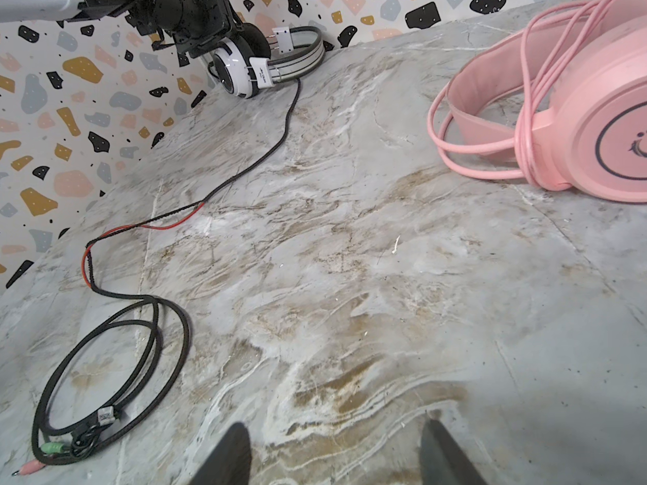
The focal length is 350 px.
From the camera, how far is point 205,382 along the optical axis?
0.282 metres

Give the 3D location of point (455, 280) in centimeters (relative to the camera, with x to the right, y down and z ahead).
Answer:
(9.3, 2.5, 24.1)

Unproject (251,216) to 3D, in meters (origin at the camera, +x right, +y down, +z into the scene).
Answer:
(-0.084, -0.029, 0.406)

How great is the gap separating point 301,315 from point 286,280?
1.70 inches

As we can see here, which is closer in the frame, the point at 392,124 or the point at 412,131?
the point at 412,131

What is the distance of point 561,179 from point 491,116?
0.138 metres

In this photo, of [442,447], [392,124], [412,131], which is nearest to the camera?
[442,447]

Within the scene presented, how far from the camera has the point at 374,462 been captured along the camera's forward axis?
19.3 centimetres

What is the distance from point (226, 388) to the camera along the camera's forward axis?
26.9 centimetres

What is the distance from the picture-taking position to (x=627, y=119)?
0.182 metres

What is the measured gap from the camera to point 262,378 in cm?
26.0

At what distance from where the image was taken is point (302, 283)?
303 mm

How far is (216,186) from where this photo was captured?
1.615ft

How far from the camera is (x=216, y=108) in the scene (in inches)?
28.01

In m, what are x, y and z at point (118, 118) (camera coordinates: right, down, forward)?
(-0.429, -0.246, 0.744)

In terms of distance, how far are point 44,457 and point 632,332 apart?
42.7 centimetres

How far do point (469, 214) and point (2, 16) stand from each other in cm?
47.1

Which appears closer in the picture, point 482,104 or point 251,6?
point 482,104

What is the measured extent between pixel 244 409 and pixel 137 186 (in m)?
0.506

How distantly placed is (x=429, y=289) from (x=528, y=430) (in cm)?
9.8

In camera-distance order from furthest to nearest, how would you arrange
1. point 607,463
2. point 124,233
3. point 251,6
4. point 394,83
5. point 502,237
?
point 251,6
point 124,233
point 394,83
point 502,237
point 607,463

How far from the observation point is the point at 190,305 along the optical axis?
350 millimetres

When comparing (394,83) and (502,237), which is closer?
(502,237)
